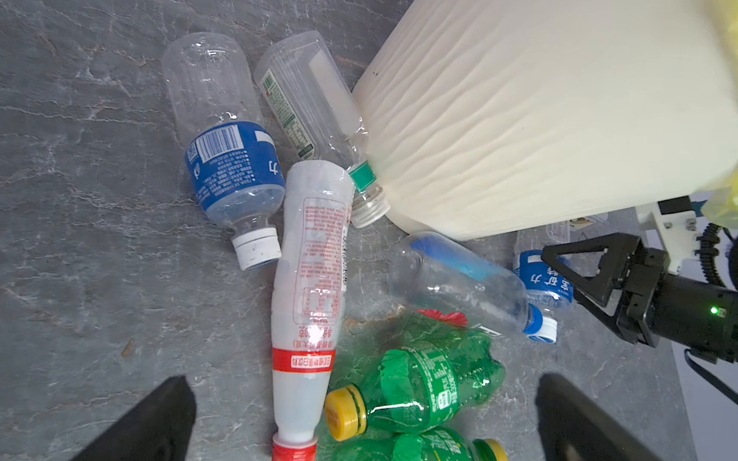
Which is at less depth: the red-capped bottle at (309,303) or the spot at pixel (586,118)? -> the spot at pixel (586,118)
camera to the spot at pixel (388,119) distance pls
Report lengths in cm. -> 29.2 cm
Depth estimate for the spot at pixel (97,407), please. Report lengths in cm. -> 21.4 cm
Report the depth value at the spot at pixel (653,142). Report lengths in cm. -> 17.9 cm
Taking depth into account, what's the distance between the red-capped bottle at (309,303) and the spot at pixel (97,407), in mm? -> 138 mm
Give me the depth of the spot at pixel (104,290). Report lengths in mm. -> 226 mm
